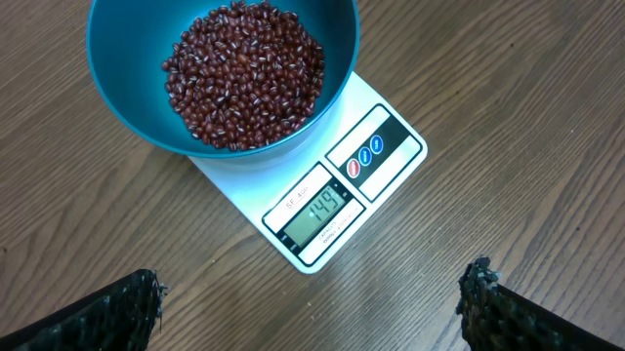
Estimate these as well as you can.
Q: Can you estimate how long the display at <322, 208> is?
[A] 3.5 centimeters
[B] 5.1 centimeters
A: B
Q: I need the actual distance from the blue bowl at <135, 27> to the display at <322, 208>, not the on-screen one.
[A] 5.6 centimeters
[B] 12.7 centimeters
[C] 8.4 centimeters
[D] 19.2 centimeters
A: D
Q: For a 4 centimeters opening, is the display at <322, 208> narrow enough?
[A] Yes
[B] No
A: A
